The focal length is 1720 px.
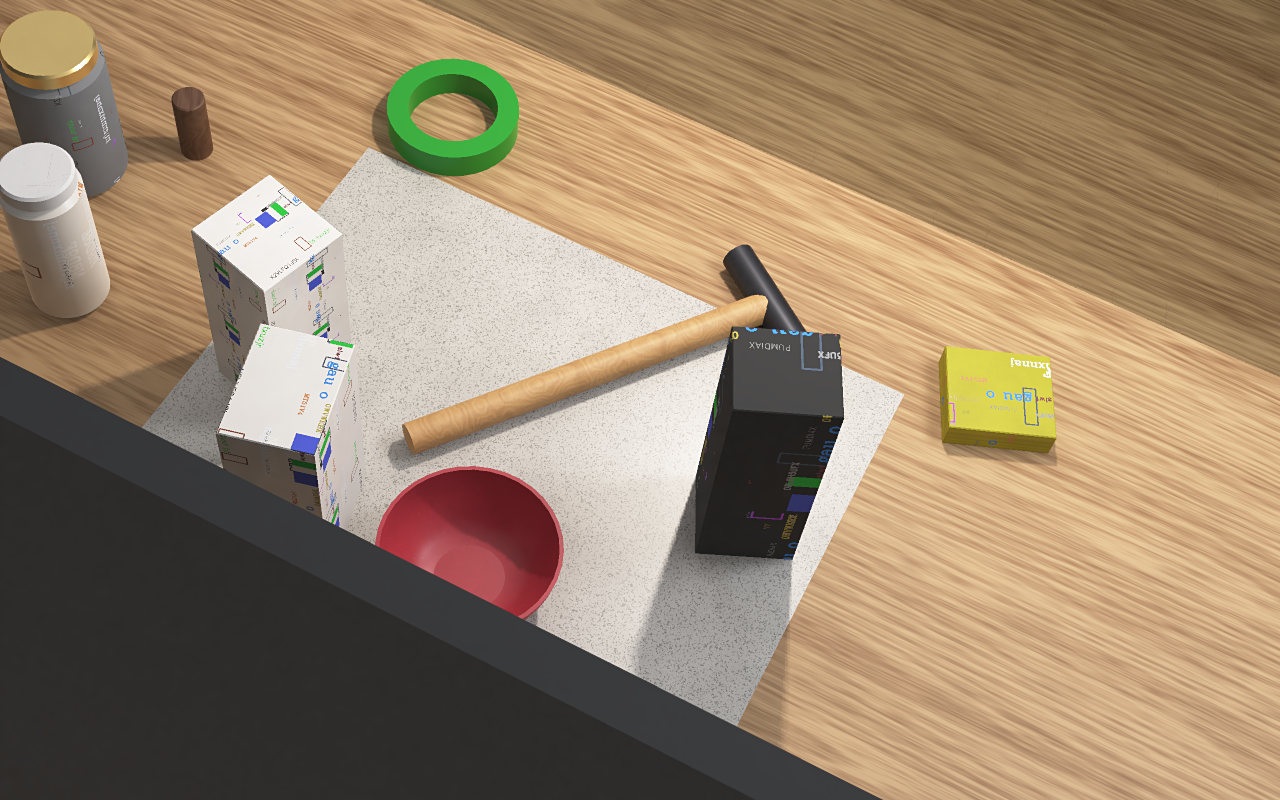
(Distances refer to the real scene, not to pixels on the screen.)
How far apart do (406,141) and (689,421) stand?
1.126 feet

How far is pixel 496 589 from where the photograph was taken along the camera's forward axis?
1.240 meters

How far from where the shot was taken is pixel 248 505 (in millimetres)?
597

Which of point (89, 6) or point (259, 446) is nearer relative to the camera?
point (259, 446)

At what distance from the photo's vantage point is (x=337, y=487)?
118.8cm

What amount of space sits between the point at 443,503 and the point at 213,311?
0.713 ft

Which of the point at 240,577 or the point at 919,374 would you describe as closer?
the point at 240,577

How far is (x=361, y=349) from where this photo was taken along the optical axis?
1.346 meters

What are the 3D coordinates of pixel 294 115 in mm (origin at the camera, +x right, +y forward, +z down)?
(-296, 1469, -244)

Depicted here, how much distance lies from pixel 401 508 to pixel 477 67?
44.8 centimetres

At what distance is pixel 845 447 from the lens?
1.339 metres

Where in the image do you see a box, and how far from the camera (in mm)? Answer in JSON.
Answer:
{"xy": [297, 422], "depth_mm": 1102}

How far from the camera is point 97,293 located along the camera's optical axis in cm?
132.6

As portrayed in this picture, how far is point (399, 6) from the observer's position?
5.083 ft

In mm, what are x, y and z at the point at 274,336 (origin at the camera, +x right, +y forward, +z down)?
(-242, 1136, -42)

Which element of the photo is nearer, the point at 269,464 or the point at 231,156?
the point at 269,464

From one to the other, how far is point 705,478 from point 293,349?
0.310 metres

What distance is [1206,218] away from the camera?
2347 millimetres
